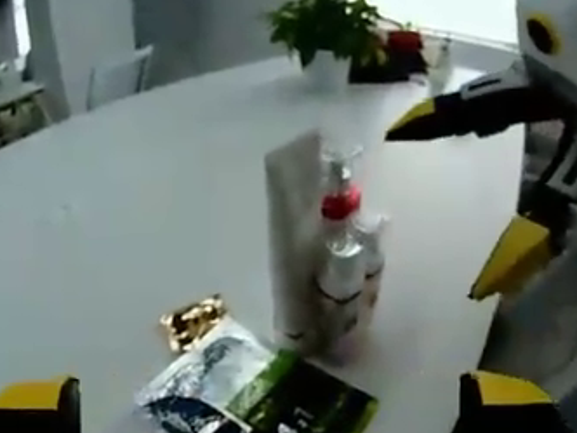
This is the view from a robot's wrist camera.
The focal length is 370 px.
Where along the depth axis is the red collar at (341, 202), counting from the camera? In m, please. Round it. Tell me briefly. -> The red collar at (341, 202) is at a depth of 0.26 m.
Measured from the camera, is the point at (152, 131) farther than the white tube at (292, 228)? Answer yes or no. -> Yes.
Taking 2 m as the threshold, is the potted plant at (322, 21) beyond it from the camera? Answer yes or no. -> No.
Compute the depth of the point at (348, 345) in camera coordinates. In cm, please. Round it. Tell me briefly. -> From where the picture was taken, the point at (348, 345) is about 28 cm away.
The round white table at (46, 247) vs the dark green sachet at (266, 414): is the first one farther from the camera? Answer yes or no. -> Yes.
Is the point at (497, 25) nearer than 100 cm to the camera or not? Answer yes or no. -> No.
